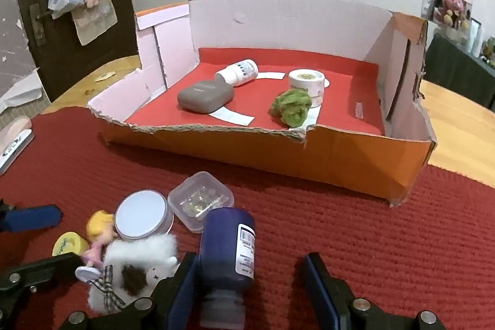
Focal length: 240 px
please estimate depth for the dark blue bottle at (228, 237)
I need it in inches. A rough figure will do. It's about 4 inches away.
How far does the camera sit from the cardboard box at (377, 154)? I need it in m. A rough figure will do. Depth: 0.11 metres.
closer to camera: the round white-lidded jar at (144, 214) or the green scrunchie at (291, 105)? the round white-lidded jar
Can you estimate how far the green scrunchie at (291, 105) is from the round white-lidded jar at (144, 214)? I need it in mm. I get 138 millimetres.
